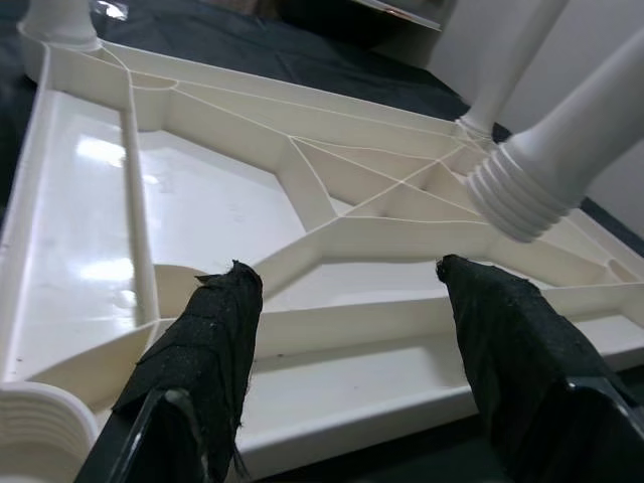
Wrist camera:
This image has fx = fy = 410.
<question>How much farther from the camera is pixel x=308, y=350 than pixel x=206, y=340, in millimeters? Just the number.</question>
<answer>122</answer>
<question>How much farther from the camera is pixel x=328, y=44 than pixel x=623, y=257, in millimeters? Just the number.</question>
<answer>454</answer>
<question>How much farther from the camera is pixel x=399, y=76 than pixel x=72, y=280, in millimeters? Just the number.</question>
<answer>657</answer>
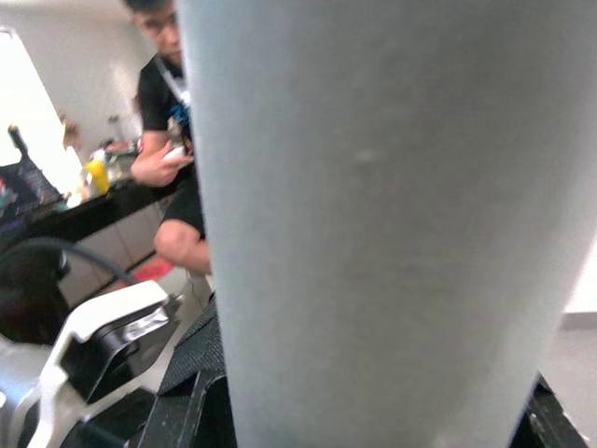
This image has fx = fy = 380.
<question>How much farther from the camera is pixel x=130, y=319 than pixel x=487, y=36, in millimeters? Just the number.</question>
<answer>131</answer>
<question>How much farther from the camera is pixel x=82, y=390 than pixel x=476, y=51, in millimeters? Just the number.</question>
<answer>132</answer>
